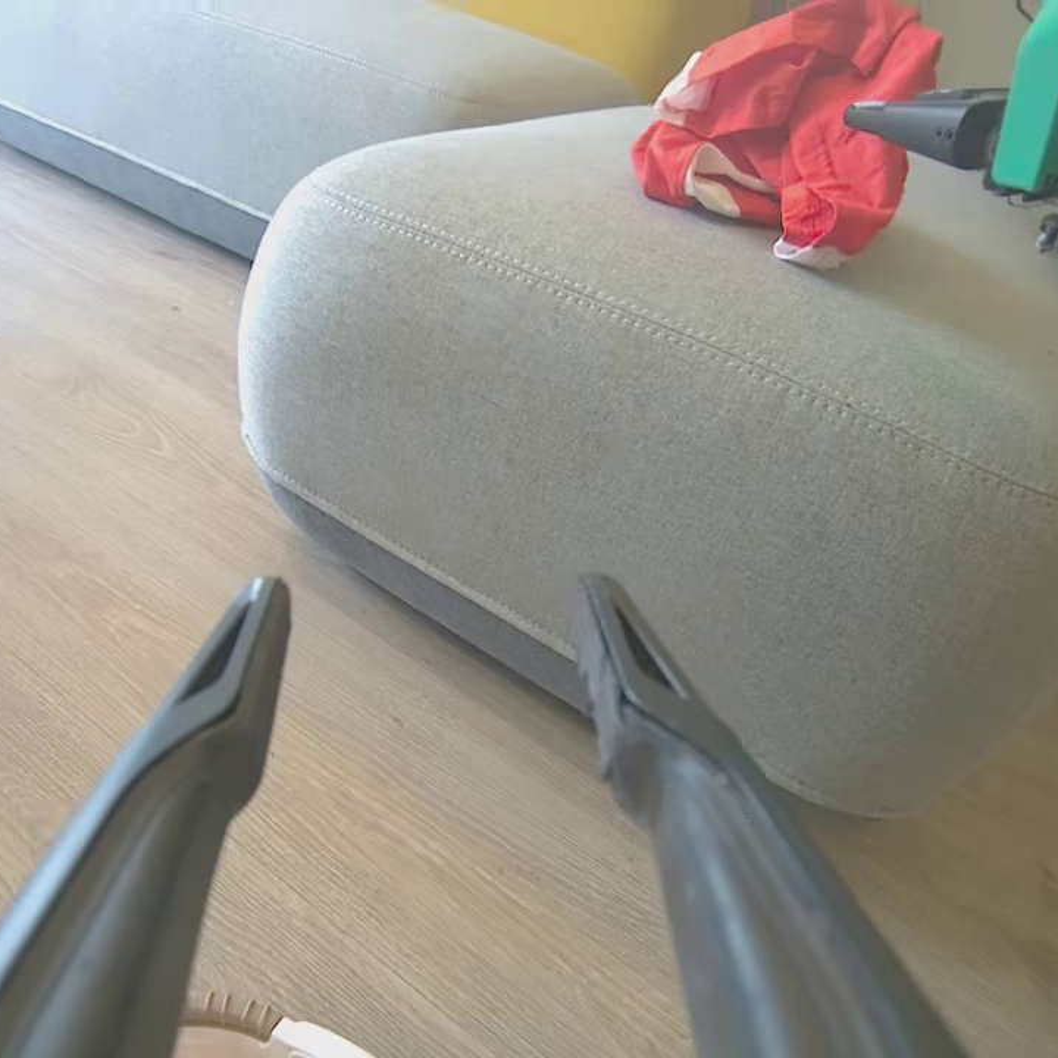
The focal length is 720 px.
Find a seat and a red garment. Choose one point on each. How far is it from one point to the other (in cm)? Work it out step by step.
Seat: at (666, 412), depth ≈ 38.3 cm
Red garment: at (783, 134), depth ≈ 42.3 cm
Difference in the image plane ≈ 19.1 cm
Depth difference = 42.3 − 38.3 = 4.0 cm
Total distance = √(difference in the image plane² + depth difference²) = √(19.1² + 4.0²) = 19.5 cm
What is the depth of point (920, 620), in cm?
35.4
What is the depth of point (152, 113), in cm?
100.1
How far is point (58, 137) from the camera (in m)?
1.13
